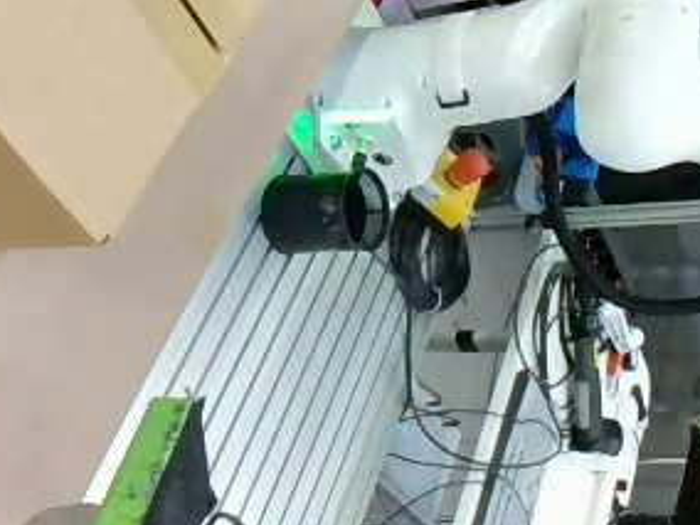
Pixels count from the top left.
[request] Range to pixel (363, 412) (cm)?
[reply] 101.8
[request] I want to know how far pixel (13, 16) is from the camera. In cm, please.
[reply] 34.9
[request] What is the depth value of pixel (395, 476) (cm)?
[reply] 111.0
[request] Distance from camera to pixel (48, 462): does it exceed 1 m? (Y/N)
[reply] N.
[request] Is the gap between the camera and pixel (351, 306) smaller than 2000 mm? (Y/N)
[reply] Y.
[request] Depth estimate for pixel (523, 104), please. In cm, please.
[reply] 85.5
